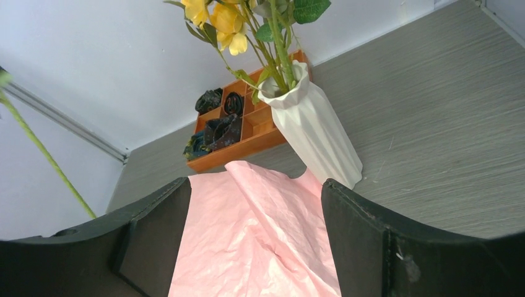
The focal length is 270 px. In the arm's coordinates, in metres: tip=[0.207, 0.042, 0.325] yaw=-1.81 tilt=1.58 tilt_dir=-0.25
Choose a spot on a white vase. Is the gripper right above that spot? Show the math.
White vase: pixel (307, 122)
Going straight down, the gripper lands: below the picture
Error right in the picture ≈ -0.001 m
Error up in the picture ≈ 0.168 m
Picture right, in the arm's axes = (cos(yaw), sin(yaw)) = (cos(-1.81), sin(-1.81)) = (-0.237, -0.972)
Picture up, in the arm's axes = (-sin(yaw), cos(yaw)) = (0.972, -0.237)
Move = error right · picture right + error up · picture up = -0.001 · (-0.237, -0.972) + 0.168 · (0.972, -0.237) = (0.164, -0.039) m
New position = tip + move = (0.207, 0.042) + (0.164, -0.039) = (0.371, 0.003) m
Distance to move = √(0.164² + (-0.039)²) = 0.169 m
Lined up (within 0.02 m)? 0.169 ≥ 0.02, so no
